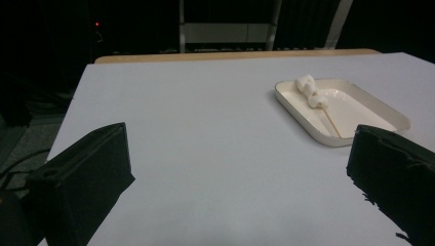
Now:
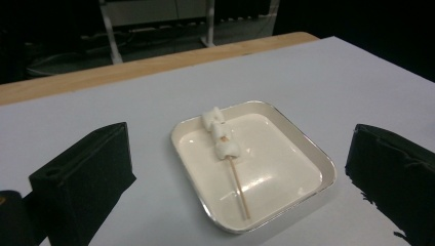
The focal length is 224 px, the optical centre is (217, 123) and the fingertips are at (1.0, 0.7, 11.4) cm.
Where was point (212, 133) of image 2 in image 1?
[305, 92]
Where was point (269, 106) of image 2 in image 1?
[348, 83]
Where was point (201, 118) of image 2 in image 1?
[296, 81]
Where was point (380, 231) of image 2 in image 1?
out of view
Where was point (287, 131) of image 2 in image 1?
[365, 100]
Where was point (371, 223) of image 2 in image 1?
out of view
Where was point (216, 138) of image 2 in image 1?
[310, 93]
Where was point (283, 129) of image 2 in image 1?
[361, 99]
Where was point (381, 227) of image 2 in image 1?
out of view
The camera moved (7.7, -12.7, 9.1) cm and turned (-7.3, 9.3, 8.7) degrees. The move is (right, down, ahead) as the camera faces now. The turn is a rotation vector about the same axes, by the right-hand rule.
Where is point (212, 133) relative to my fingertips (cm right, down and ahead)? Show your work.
Same point in image 1: (305, 92)
Lens distortion: small
With the camera's turn undone = (305, 92) rotated by (7.3, -9.3, -8.7) degrees = (260, 54)
Shift in y = 54 − 133 = -79 px
Pixels from centre = 54 − 123 = -69 px
Depth = (focal length × move down − pixels from centre × move ahead) ÷ shift = (224 × (-12.7) − (-69) × 9.1) ÷ (-79) = (-2844.8 − (-627.9)) ÷ (-79) = -2216.9 ÷ (-79) = 28.1 cm
Right of the camera = (x − centre x) × depth ÷ focal length = (212 − 217) × 28.1 ÷ 224 = -0.6 cm
Down from the camera = (y − centre y) × depth ÷ focal length = (133 − 123) × 28.1 ÷ 224 = 1.3 cm
From the fingertips = (right, down, depth) − fingertips = (-0.6, 1.3, 28.1) − (1.0, 0.7, 11.4) = (-1.6, 0.6, 16.7) cm
Would closing now pinch that exact spot? no
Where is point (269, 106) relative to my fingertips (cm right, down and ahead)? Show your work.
Same point in image 1: (348, 83)
Lens distortion: small
With the camera's turn undone = (348, 83) rotated by (7.3, -9.3, -8.7) degrees = (298, 41)
Shift in y = 41 − 106 = -65 px
Pixels from centre = 41 − 123 = -82 px
Depth = (focal length × move down − pixels from centre × move ahead) ÷ shift = (224 × (-12.7) − (-82) × 9.1) ÷ (-65) = (-2844.8 − (-746.2)) ÷ (-65) = -2098.6 ÷ (-65) = 32.3 cm
Right of the camera = (x − centre x) × depth ÷ focal length = (269 − 217) × 32.3 ÷ 224 = 7.5 cm
Down from the camera = (y − centre y) × depth ÷ focal length = (106 − 123) × 32.3 ÷ 224 = -2.5 cm
From the fingertips = (right, down, depth) − fingertips = (7.5, -2.5, 32.3) − (1.0, 0.7, 11.4) = (6.5, -3.2, 20.9) cm
Would closing now pinch that exact spot? no
